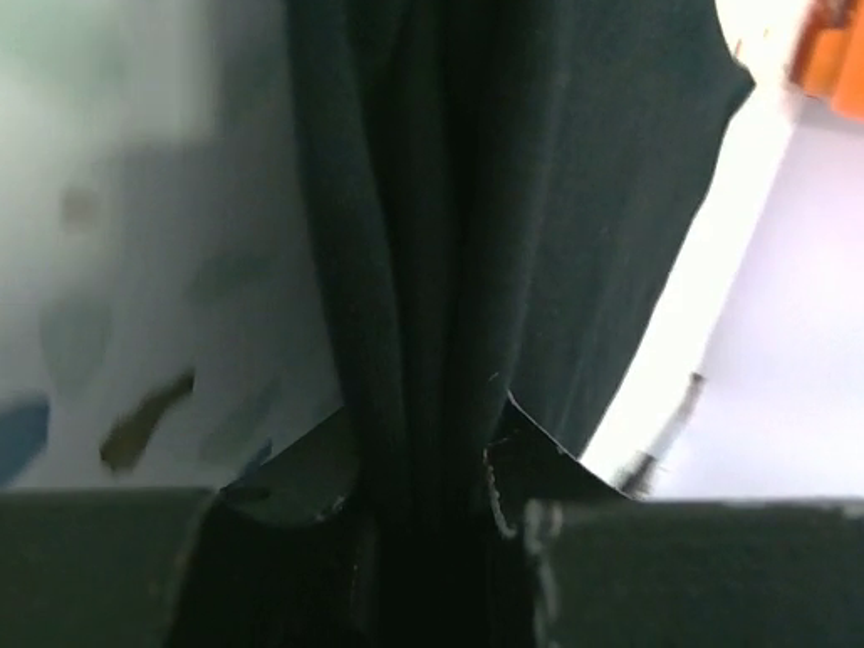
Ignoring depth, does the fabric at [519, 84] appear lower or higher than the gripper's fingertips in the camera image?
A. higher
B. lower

A. higher

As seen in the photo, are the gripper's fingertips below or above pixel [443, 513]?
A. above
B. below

A. above

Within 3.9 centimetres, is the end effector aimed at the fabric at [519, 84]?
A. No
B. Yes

A. No

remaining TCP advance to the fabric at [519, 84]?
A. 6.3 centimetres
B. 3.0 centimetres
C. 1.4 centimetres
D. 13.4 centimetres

B. 3.0 centimetres

